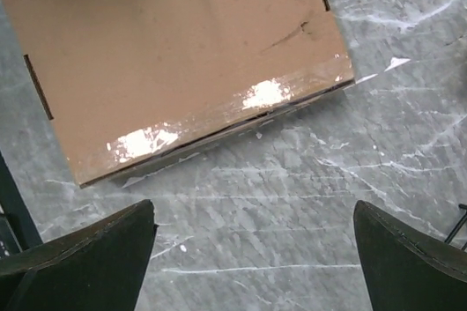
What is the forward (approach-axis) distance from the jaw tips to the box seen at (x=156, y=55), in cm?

17.8 centimetres

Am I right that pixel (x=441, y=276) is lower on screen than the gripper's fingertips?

yes

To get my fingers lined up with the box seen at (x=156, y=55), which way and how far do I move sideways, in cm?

left 8.9 centimetres

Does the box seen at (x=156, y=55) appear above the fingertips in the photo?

yes

